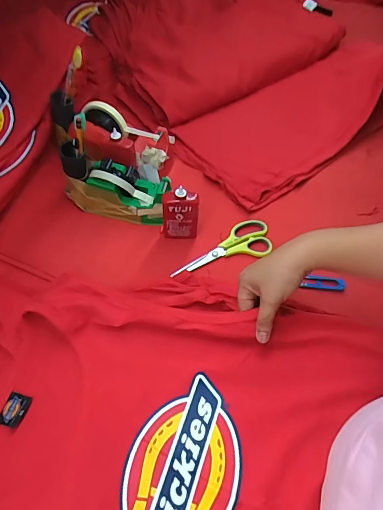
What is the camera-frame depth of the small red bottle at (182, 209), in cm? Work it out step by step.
Opposite edges: (181, 185), (181, 238)
True size across the line of sight: about 8.6 cm
Size in pixels = 238 - 185 = 53 px
Focal length: about 380 px
Distance from the camera = focal length * true size / size in pixels = 380 * 8.6 / 53 = 61.7 cm
